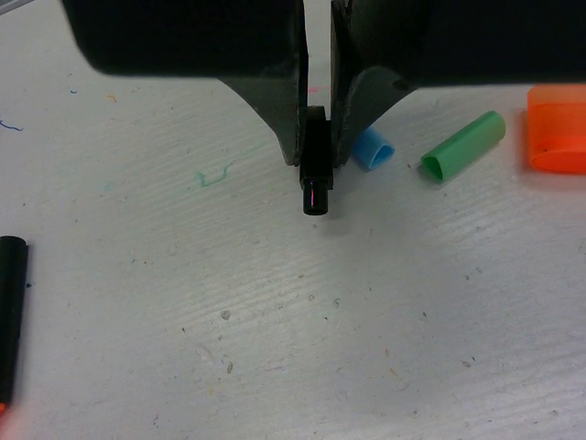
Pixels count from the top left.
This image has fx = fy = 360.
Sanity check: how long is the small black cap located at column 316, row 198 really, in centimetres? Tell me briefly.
Roughly 1.3 cm.
